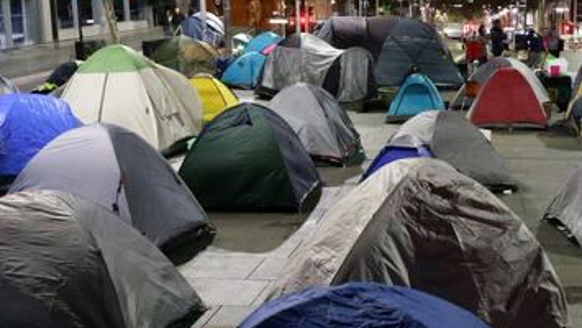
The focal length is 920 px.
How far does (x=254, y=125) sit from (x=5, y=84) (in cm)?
870

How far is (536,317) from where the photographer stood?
21.6 ft

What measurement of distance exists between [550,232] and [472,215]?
201 inches

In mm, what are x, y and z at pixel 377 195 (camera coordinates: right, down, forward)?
(660, 242, 6927)

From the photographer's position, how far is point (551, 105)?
2198cm

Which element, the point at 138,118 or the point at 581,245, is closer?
the point at 581,245

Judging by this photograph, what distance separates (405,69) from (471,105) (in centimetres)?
575

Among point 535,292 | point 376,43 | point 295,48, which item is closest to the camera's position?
point 535,292

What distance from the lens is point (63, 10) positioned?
51706 mm

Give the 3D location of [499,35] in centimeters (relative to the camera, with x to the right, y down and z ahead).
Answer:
(763, -473, 3323)

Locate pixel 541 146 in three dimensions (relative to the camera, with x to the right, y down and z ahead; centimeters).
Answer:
(502, -35, 1806)

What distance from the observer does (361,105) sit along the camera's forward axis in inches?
969

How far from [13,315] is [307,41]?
61.4 ft

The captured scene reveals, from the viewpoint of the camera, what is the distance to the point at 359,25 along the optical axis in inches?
1189

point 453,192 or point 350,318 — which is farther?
point 453,192

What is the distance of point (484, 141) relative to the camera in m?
13.7

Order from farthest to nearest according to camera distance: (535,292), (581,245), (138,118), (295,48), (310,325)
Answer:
(295,48) → (138,118) → (581,245) → (535,292) → (310,325)

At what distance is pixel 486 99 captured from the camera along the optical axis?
796 inches

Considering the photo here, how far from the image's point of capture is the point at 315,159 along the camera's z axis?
16332 millimetres

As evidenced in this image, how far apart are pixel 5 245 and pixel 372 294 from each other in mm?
4262

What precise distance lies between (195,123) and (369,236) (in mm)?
11800

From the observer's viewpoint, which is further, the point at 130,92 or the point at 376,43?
the point at 376,43

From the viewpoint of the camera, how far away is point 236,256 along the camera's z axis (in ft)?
36.0
